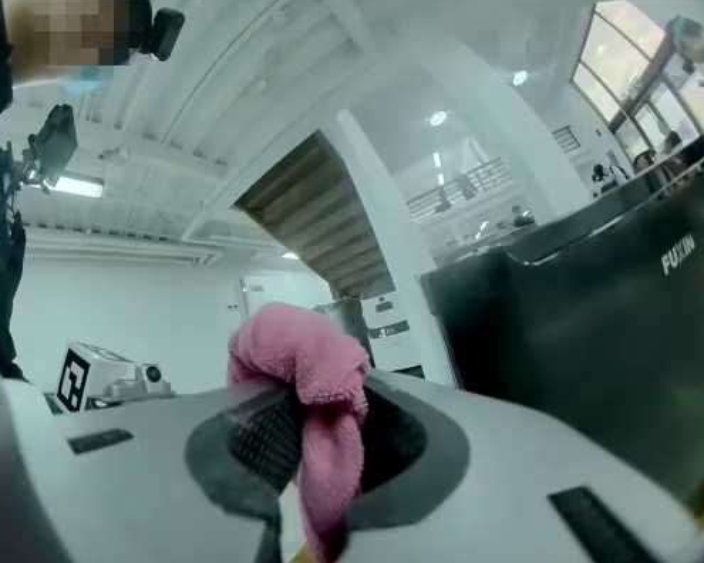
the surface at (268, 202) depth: 2.26 m
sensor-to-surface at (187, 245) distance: 2.32 m
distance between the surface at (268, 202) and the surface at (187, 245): 1.29 m
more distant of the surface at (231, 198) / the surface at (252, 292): The surface at (252, 292)
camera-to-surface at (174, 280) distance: 2.40 m
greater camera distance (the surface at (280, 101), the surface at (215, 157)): The surface at (215, 157)
